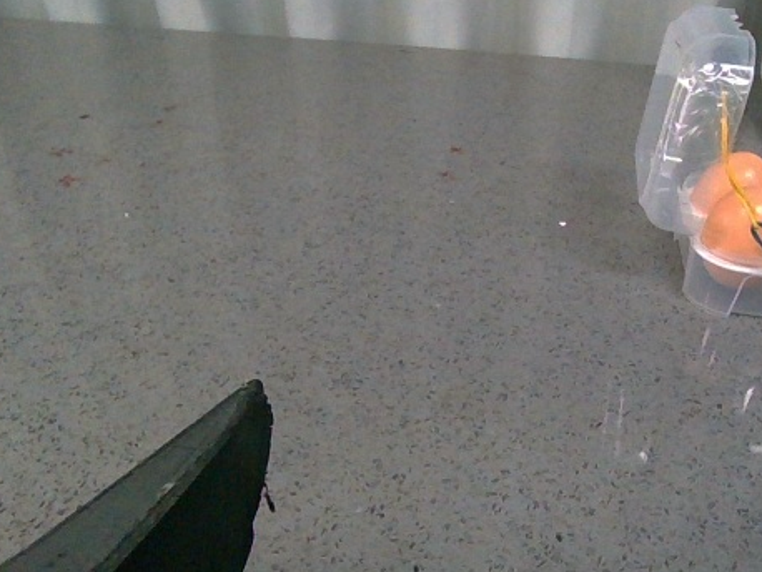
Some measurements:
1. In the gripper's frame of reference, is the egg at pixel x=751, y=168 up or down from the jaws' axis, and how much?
Down: 2.5 in
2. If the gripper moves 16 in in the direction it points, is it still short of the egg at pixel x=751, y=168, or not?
No
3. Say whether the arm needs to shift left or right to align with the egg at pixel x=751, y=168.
Right
